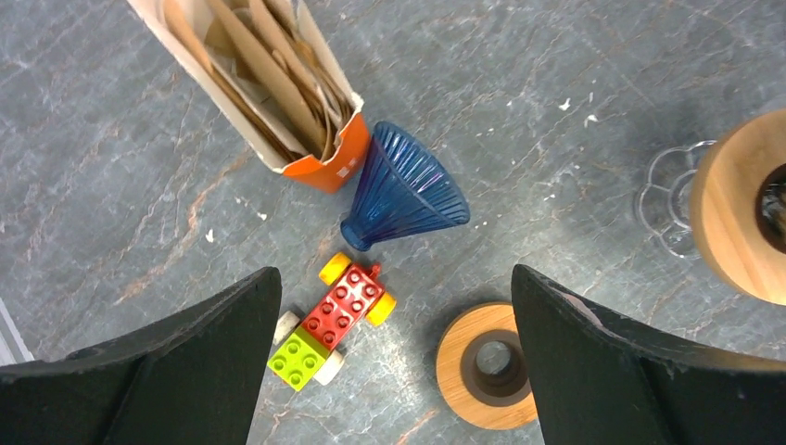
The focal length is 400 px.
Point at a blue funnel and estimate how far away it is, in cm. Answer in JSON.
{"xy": [411, 203], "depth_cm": 25.6}
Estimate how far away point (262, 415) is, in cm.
33.9
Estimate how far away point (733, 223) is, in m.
0.24
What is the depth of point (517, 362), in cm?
32.7
